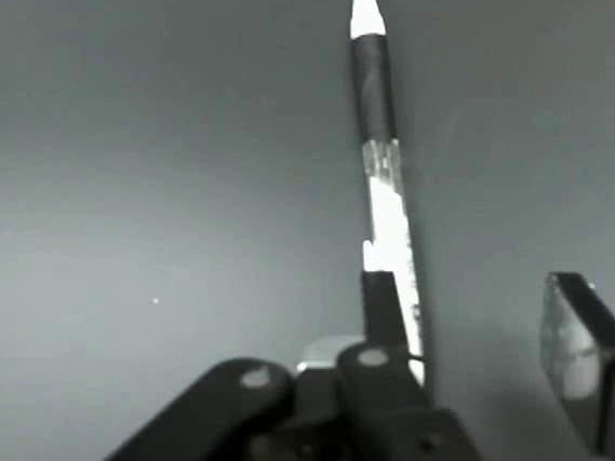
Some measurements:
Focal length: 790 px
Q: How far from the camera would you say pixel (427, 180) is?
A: 9 inches
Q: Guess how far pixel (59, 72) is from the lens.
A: 11 inches
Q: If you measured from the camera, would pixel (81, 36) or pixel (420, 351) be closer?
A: pixel (420, 351)
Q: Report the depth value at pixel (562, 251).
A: 9 inches
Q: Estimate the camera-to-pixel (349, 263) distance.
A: 9 inches
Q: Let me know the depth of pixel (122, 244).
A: 10 inches
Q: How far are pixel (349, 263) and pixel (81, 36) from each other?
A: 5 inches
